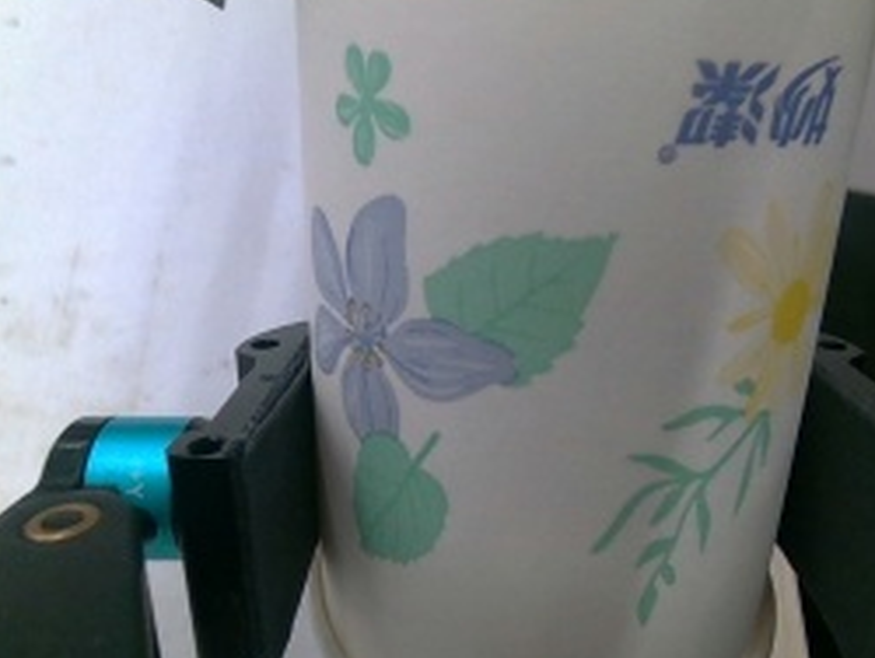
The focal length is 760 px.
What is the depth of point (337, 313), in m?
0.077
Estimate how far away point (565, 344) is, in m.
0.068
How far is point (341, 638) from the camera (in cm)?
9.6
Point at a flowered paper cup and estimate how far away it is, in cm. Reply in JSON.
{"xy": [582, 103], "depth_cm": 6.0}
